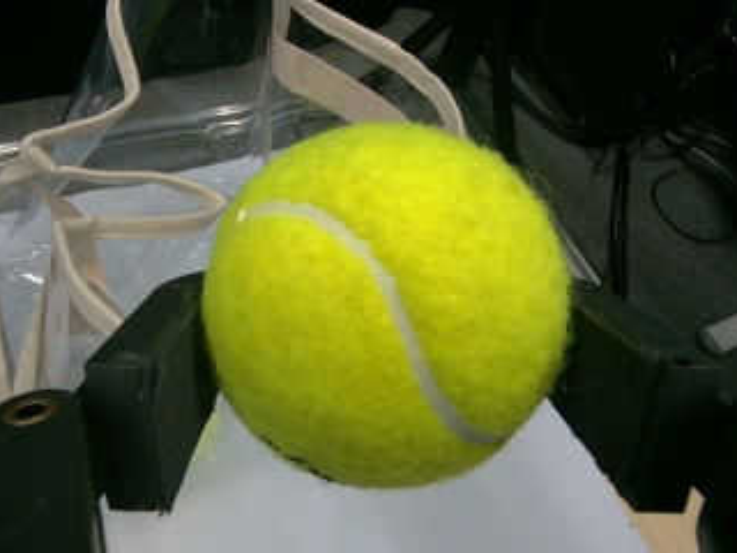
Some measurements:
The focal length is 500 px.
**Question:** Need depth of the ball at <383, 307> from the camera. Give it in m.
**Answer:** Approximately 0.067m.

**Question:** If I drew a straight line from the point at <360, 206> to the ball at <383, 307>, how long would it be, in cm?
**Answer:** Approximately 1.4cm.

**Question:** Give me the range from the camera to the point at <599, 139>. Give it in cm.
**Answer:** Approximately 154.0cm.

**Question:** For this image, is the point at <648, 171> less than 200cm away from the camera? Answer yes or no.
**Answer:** Yes.

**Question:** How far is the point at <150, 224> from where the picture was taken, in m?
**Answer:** Approximately 0.220m.

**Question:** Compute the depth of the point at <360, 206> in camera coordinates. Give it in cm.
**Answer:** Approximately 7.0cm.

